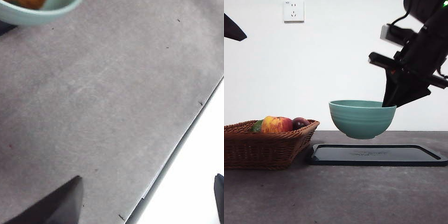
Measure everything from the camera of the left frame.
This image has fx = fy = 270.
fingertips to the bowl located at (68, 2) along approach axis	20.8 centimeters
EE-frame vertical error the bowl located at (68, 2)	8.5 centimeters up
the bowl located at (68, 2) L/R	Left
